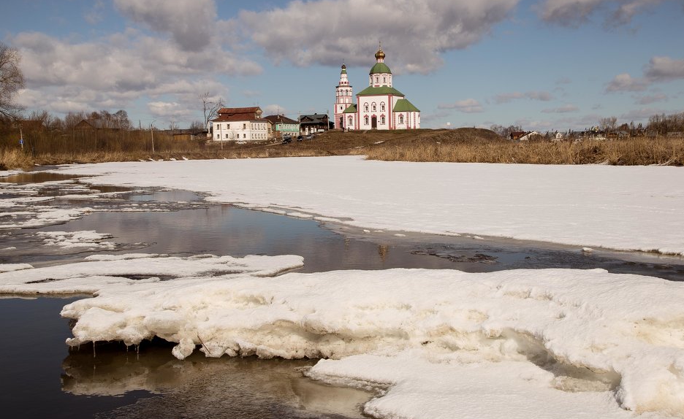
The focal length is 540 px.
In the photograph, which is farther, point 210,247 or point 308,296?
point 210,247

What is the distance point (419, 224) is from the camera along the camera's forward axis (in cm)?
1054

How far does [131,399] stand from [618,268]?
19.0 feet

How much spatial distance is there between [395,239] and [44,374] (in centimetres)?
601

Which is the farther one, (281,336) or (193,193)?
(193,193)

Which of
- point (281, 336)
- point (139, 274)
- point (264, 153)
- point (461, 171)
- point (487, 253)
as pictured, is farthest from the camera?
point (264, 153)

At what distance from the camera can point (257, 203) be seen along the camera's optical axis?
1471 cm

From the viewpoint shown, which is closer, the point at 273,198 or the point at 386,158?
the point at 273,198

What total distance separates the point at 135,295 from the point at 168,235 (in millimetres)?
4844

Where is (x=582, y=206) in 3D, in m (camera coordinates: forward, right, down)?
(12.08, 5.36, -0.06)

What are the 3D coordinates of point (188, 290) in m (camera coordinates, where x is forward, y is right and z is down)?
(5.15, -1.44, 0.76)

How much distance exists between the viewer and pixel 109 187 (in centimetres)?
2119

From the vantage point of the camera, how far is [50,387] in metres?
3.98

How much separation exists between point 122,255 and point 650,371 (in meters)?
6.98

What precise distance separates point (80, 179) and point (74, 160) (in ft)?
87.6

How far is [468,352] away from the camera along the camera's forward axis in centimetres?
420

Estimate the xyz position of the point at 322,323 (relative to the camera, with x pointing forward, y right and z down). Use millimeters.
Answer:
(4530, -160, 941)

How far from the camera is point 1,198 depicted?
1649cm

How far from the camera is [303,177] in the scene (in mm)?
24644

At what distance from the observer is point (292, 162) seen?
43166 mm

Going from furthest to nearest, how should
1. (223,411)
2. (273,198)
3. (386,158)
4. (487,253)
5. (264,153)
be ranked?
(264,153), (386,158), (273,198), (487,253), (223,411)

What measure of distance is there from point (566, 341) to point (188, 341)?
9.88ft

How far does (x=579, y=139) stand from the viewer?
99.9ft
